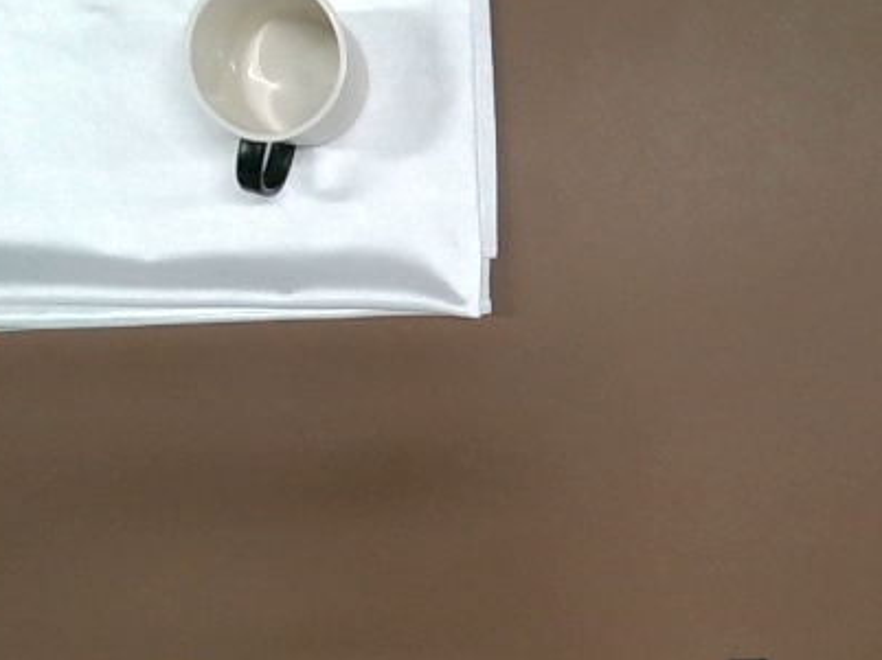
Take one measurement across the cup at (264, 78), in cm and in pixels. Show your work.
Actual size ≈ 10.4 cm
Opposite edges: (204, 108), (352, 35)
Apparent size = sqrt((352 - 204)^2 + (108 - 35)^2) = 165 px
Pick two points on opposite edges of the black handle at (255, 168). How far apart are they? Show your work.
Actual size ≈ 3.3 cm
Opposite edges: (236, 167), (289, 170)
Apparent size = sqrt((289 - 236)^2 + (170 - 167)^2) = 53 px
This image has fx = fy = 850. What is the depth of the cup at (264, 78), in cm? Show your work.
Distance from the camera = focal length * actual size / apparent size = 850 * 10.4 / 165 = 53.6 cm
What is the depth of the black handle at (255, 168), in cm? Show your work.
Distance from the camera = focal length * actual size / apparent size = 850 * 3.3 / 53 = 52.9 cm
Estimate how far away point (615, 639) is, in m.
0.63
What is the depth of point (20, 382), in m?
0.60
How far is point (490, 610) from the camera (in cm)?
62.6
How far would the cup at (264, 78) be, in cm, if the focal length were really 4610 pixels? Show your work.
Distance from the camera = focal length * actual size / apparent size = 4610 * 10.4 / 165 = 290.6 cm
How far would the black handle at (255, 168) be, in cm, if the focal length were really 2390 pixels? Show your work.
Distance from the camera = focal length * actual size / apparent size = 2390 * 3.3 / 53 = 148.8 cm
